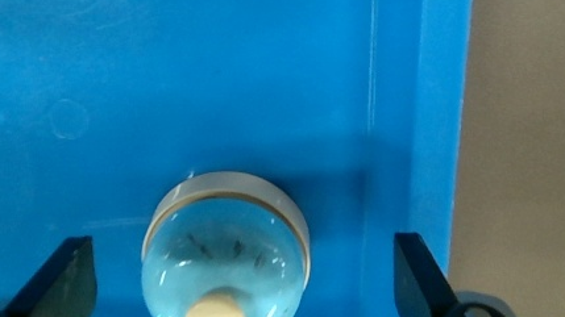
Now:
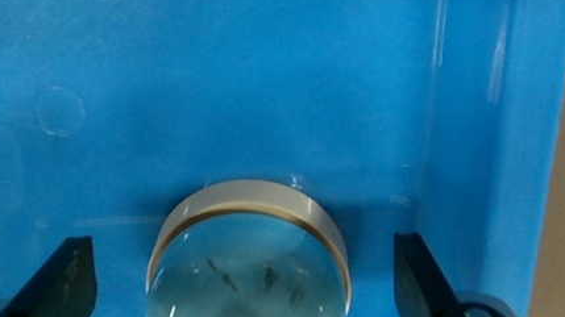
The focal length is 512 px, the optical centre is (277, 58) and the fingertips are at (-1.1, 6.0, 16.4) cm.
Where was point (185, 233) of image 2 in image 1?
[172, 215]
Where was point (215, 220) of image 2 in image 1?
[195, 204]
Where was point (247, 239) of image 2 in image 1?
[220, 219]
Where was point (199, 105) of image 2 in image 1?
[182, 110]
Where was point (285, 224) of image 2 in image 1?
[251, 205]
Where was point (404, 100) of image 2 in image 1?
[349, 94]
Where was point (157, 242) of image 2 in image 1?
[151, 223]
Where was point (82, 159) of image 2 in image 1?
[87, 159]
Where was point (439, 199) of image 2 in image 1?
[380, 167]
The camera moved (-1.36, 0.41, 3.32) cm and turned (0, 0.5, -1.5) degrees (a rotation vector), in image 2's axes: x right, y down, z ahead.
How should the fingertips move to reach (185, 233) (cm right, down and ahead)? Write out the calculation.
Match in image 1: (172, 215)
Lens distortion: small
Without the rotation = (172, 215) rotated by (0, -0.5, 1.5) degrees = (163, 212)
Disparity in x = 163 - 185 = -22 px
Pixels from centre = 163 - 277 = -114 px
Depth = (focal length * move right - pixels from centre * move ahead) / disparity = (512 * (-1.36) - (-114) * 3.32) / (-22) = (-696.32 - (-378.48)) / (-22) = -317.84 / (-22) = 14.4 cm
Right of the camera = (x - centre x) * depth / focal length = (185 - 277) * 14.4 / 512 = -2.6 cm
Down from the camera = (y - centre y) * depth / focal length = (233 - 58) * 14.4 / 512 = 4.9 cm
From the fingertips = (right, down, depth) - fingertips = (-2.6, 4.9, 14.4) - (-1.1, 6.0, 16.4) = (-1.5, -1.1, -2.0) cm
Is that point where the fingertips would close? maybe
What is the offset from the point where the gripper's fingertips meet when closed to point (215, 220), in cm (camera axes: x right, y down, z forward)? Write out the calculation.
Match in image 1: (195, 204)
Lens distortion: small
Without the rotation = (195, 204) rotated by (0, -0.5, 1.5) degrees = (187, 202)
Disparity in x = 187 - 215 = -28 px
Pixels from centre = 187 - 277 = -90 px
Depth = (focal length * move right - pixels from centre * move ahead) / disparity = (512 * (-1.36) - (-90) * 3.32) / (-28) = (-696.32 - (-298.8)) / (-28) = -397.52 / (-28) = 14.2 cm
Right of the camera = (x - centre x) * depth / focal length = (215 - 277) * 14.2 / 512 = -1.7 cm
Down from the camera = (y - centre y) * depth / focal length = (220 - 58) * 14.2 / 512 = 4.5 cm
From the fingertips = (right, down, depth) - fingertips = (-1.7, 4.5, 14.2) - (-1.1, 6.0, 16.4) = (-0.6, -1.5, -2.2) cm
Is that point where the fingertips would close? maybe
